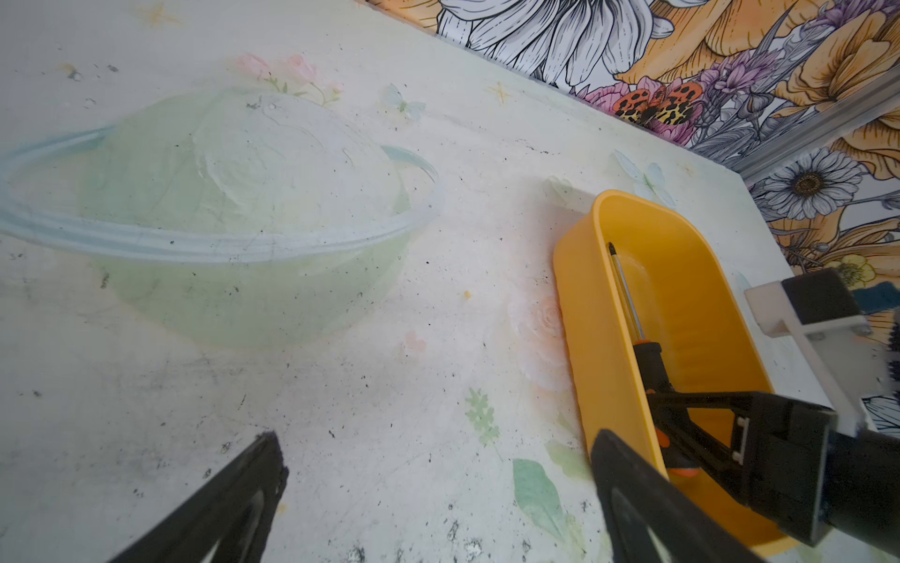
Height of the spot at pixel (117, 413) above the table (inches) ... 0
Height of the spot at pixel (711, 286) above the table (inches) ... 2
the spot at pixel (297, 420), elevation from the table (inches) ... 0
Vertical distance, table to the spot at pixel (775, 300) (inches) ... 5
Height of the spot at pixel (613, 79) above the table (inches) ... 1
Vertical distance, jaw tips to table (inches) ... 4
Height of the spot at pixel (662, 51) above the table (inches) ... 3
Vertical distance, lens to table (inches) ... 8
